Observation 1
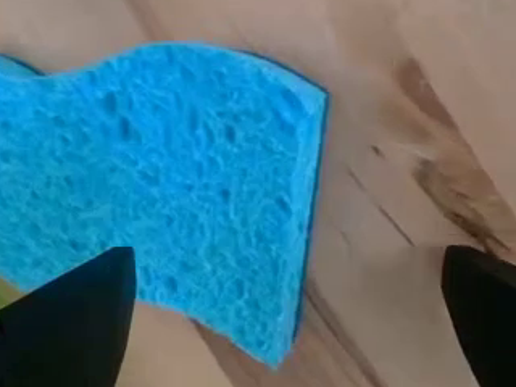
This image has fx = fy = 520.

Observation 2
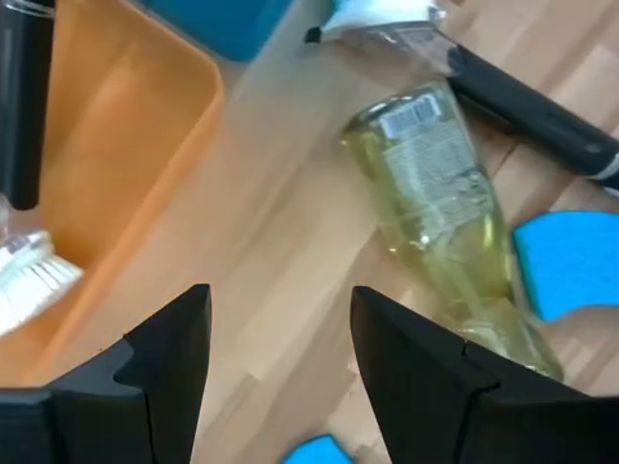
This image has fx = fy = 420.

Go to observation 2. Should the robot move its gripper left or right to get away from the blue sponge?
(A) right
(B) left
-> (B)
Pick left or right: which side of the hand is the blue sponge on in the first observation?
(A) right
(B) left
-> (B)
